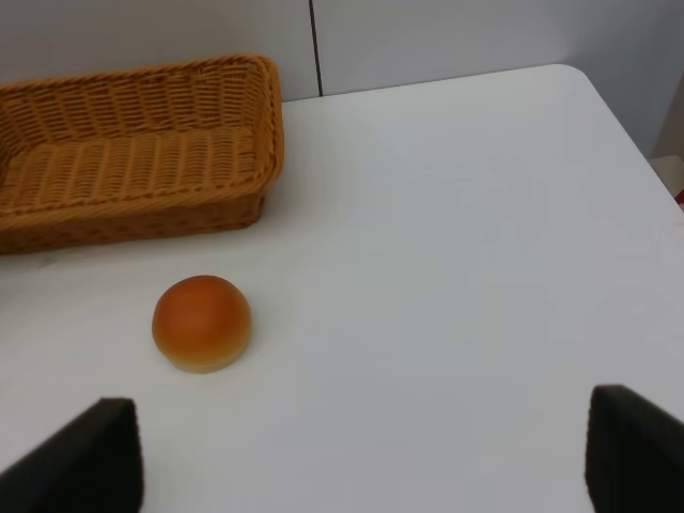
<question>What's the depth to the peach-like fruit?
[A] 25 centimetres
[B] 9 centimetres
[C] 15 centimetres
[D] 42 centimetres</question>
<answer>D</answer>
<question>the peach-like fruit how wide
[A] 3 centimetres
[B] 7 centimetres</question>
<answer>B</answer>
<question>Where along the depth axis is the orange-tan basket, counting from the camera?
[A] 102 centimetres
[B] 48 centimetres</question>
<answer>B</answer>
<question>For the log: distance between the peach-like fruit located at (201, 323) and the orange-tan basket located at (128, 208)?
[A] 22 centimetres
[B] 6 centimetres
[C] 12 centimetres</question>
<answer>C</answer>
